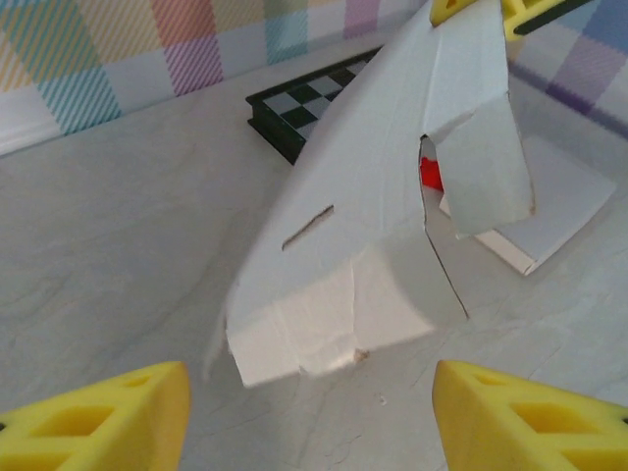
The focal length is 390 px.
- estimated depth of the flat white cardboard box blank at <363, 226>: 124 mm
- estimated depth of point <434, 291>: 100 mm
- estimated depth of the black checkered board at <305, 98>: 565 mm
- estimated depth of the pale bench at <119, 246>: 445 mm
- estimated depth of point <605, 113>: 682 mm
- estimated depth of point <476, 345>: 394 mm
